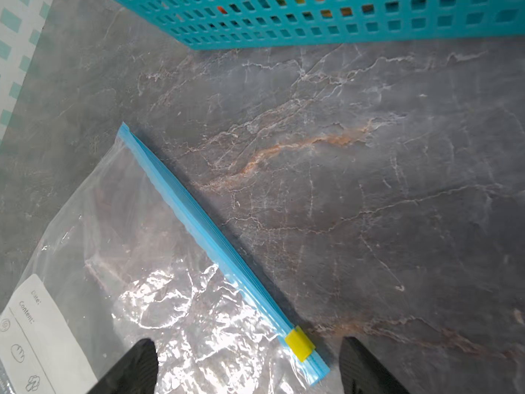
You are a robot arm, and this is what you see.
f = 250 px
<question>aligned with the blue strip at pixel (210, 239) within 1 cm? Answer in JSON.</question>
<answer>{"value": false}</answer>
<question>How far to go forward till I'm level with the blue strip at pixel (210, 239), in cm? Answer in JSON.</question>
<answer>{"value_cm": 8.5}</answer>
